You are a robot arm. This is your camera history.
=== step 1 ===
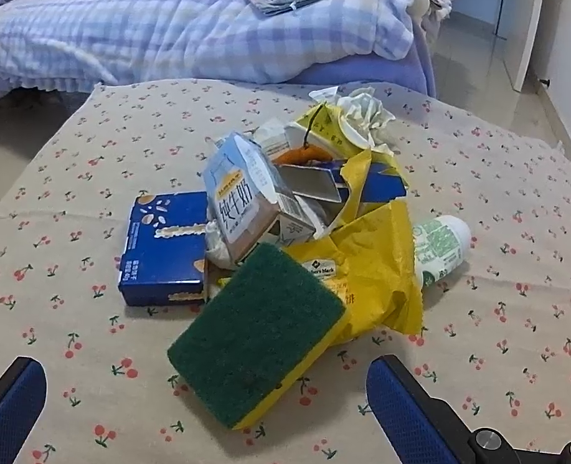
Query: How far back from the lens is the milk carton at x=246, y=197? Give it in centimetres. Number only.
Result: 25.7
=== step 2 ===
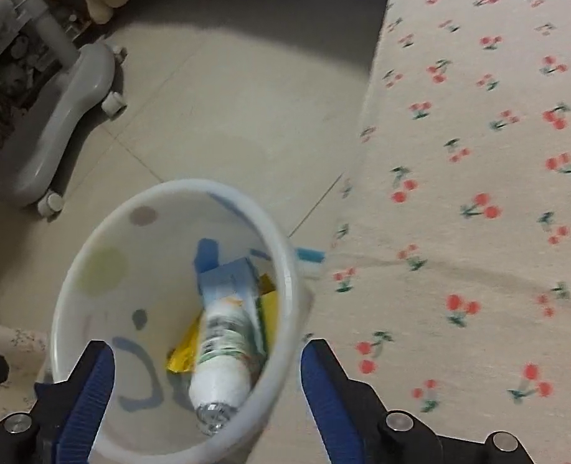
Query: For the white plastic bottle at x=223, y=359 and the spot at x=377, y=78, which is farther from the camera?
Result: white plastic bottle at x=223, y=359
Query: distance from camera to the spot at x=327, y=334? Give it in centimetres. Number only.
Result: 16.3
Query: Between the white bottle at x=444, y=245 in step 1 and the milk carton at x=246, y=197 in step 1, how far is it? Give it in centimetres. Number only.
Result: 15.3
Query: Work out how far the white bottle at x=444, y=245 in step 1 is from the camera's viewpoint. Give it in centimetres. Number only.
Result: 27.8
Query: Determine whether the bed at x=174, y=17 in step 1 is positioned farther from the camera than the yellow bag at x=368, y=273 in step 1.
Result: Yes
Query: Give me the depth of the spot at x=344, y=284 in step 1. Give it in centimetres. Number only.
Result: 22.0
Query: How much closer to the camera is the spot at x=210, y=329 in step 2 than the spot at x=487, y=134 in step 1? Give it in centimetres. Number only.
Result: 19.5
